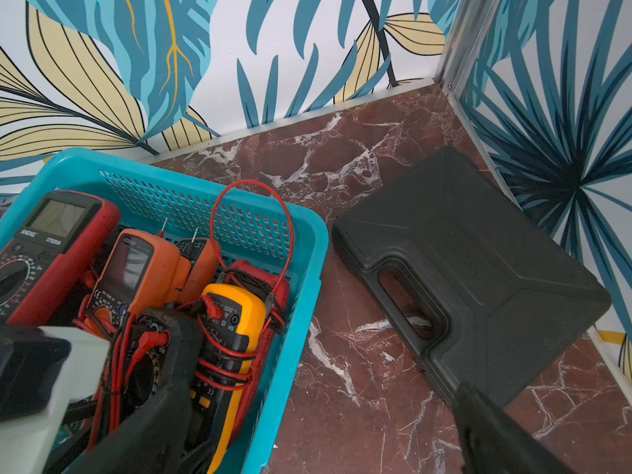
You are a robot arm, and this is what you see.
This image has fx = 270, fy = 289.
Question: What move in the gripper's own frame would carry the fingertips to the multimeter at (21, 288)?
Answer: Left 27.9 cm, down 6.5 cm, forward 14.6 cm.

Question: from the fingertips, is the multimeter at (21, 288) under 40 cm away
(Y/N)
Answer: Y.

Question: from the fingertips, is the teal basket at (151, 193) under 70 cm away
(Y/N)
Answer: Y.

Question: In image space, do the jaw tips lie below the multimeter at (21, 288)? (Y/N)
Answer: Y.

